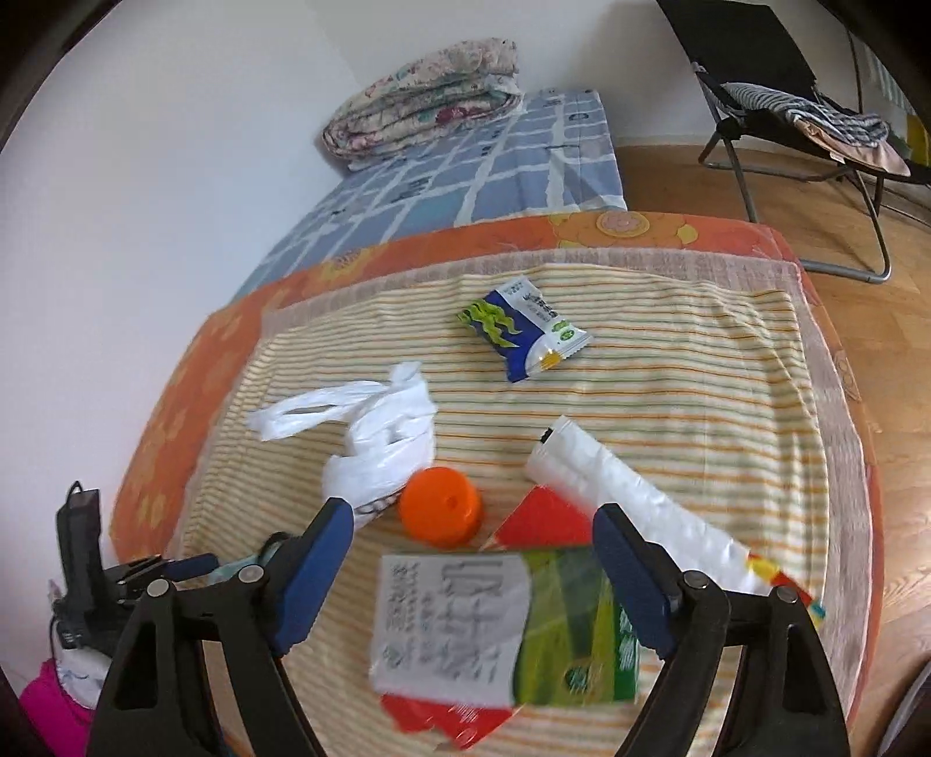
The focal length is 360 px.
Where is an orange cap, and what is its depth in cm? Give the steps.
Pixel: (441, 505)
Opposite edges: (400, 494), (482, 520)
Apparent size = sqrt((482 - 400)^2 + (520 - 494)^2) = 86 px
Physical size: about 5.0 cm
Depth = focal length * physical size / apparent size = 360 * 5.0 / 86 = 20.9 cm
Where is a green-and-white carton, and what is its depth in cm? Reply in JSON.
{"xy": [501, 629], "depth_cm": 11.2}
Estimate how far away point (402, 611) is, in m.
0.127
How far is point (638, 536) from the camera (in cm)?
8.6
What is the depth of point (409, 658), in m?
0.114
